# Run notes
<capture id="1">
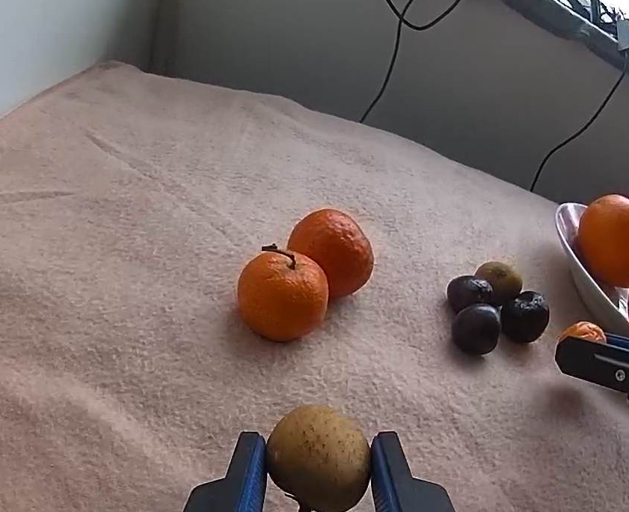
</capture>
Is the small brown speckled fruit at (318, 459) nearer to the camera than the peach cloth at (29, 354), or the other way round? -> The small brown speckled fruit.
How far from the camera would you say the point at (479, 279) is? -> 23 cm.
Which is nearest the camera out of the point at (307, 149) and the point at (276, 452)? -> The point at (276, 452).
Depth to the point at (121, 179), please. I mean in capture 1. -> 24 cm.
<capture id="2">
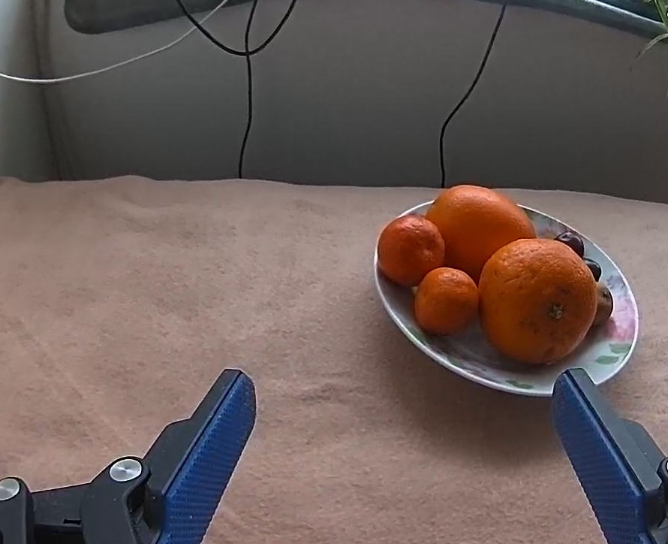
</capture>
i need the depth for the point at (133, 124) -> 49 cm.
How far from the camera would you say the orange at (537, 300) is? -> 22 cm.
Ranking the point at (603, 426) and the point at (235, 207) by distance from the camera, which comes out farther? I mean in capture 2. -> The point at (235, 207).
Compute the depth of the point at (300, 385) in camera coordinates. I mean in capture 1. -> 17 cm.
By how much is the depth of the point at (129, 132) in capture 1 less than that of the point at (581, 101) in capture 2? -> 22 cm.
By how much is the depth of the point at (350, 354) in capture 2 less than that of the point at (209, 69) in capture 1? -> 24 cm.
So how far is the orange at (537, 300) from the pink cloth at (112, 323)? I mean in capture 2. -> 25 cm.
